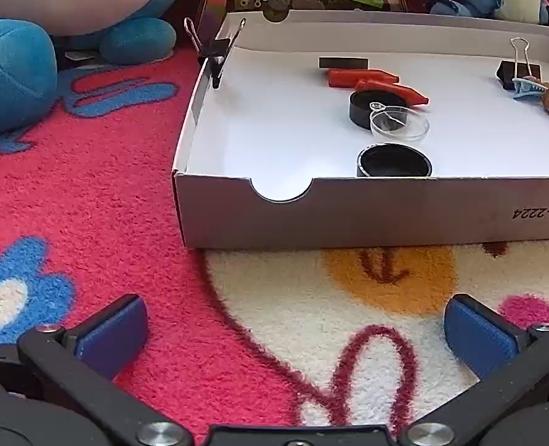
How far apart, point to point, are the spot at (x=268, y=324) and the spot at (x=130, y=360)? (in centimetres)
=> They're about 4.7 centimetres apart.
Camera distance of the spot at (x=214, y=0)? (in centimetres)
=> I'd estimate 33.6 centimetres.
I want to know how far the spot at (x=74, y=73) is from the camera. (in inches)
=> It's roughly 12.6 inches from the lens.
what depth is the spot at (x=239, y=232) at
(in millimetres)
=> It's about 166 millimetres away.
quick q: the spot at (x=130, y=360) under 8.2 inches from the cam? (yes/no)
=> Yes.
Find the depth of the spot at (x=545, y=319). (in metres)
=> Looks like 0.143 metres.
